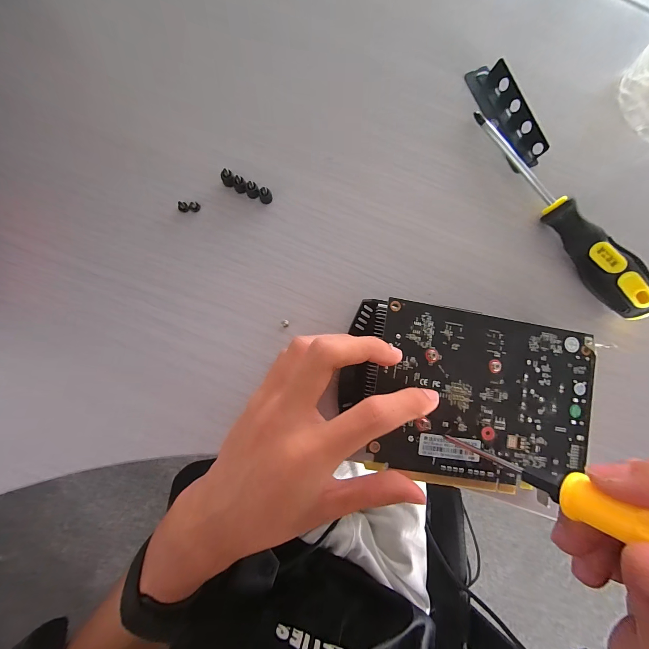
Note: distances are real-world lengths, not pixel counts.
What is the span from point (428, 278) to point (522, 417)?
0.115 m

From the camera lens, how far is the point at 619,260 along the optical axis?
8.20 inches

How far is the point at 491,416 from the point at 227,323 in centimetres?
19.0

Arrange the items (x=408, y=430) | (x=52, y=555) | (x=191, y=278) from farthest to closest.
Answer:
1. (x=52, y=555)
2. (x=191, y=278)
3. (x=408, y=430)

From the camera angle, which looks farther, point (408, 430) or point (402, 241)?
point (402, 241)

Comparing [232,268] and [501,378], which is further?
[232,268]

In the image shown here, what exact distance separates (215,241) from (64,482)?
1079 mm

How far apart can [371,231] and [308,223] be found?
5.0cm

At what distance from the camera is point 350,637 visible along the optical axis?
27.9cm

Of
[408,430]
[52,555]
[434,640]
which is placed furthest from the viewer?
[52,555]

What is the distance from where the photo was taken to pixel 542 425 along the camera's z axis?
186 mm

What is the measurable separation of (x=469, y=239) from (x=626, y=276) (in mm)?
109

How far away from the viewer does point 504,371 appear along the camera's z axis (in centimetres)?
18.7

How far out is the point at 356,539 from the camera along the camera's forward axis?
0.320 meters

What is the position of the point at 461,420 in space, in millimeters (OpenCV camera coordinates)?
(86, 61, 181)

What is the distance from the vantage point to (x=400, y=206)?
0.230 metres

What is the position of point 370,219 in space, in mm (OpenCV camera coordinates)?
(36, -83, 226)

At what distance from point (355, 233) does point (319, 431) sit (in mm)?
149

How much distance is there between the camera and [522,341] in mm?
190

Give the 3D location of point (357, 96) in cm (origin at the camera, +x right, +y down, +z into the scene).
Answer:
(2.7, -19.1, 24.2)

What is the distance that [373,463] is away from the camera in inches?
6.88

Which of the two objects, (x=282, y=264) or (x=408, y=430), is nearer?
(x=408, y=430)

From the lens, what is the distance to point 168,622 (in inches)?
7.27
